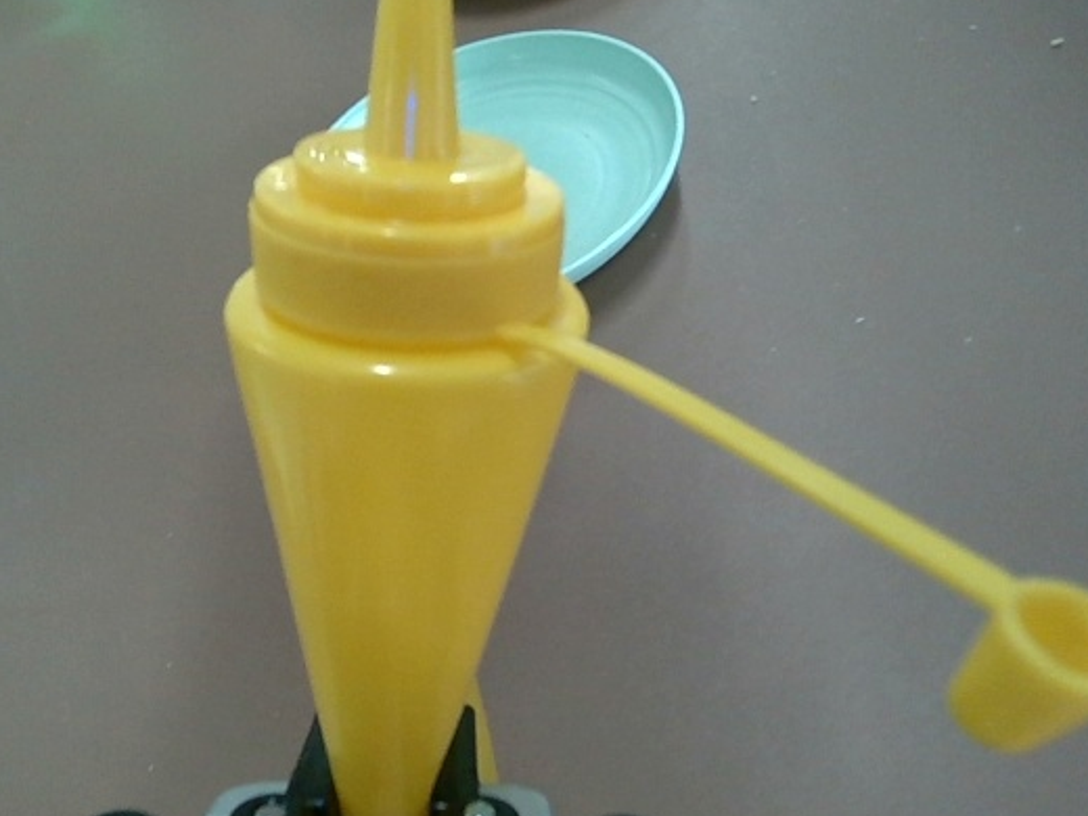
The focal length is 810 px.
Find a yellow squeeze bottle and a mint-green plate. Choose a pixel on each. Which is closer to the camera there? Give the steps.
Yellow squeeze bottle: at (409, 237), depth ≈ 8.9 cm
Mint-green plate: at (588, 107), depth ≈ 41.6 cm
Compare the depths: 8.9 < 41.6
Answer: yellow squeeze bottle
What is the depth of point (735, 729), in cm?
24.5
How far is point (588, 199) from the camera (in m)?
0.381
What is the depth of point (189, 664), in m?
0.317
